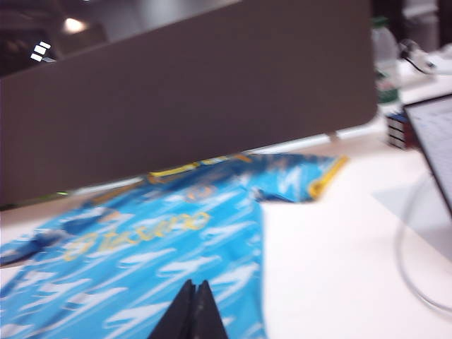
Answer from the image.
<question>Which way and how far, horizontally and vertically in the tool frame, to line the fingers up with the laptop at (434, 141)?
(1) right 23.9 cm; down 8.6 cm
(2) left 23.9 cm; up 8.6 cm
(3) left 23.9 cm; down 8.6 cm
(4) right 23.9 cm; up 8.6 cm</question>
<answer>1</answer>
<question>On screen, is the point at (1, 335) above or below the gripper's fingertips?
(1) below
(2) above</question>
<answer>1</answer>
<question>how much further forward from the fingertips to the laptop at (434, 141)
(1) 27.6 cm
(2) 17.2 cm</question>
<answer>1</answer>
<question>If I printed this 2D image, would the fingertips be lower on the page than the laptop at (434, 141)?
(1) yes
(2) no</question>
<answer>1</answer>
